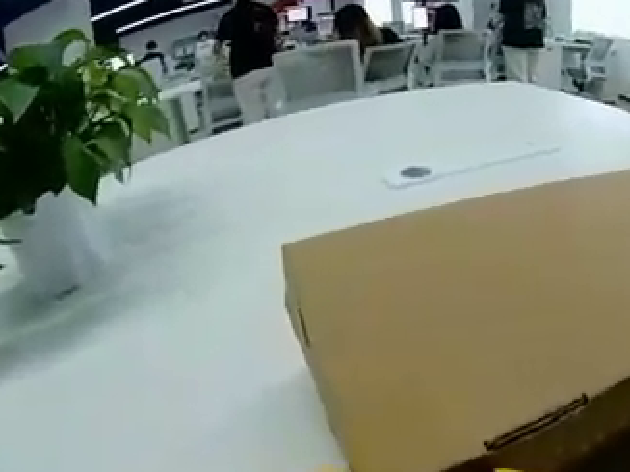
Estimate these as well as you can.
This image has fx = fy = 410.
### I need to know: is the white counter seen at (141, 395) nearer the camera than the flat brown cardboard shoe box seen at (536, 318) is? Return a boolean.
false

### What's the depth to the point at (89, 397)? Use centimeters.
The range from the camera to the point at (89, 397) is 28.8 cm.

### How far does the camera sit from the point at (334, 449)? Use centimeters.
As far as I can tell, the point at (334, 449) is 20.8 cm from the camera.

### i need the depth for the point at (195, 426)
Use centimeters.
From where the picture was taken, the point at (195, 426) is about 24.3 cm away.

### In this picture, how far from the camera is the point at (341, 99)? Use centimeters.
Measured from the camera, the point at (341, 99) is 217.4 cm away.

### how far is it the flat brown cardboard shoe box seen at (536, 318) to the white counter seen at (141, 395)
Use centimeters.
Measured in 3D, the distance from the flat brown cardboard shoe box seen at (536, 318) to the white counter seen at (141, 395) is 27.8 cm.

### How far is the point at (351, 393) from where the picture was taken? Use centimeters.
The estimated depth of the point at (351, 393) from the camera is 12.8 cm.

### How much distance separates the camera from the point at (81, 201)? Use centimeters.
Measured from the camera, the point at (81, 201) is 44.0 cm away.

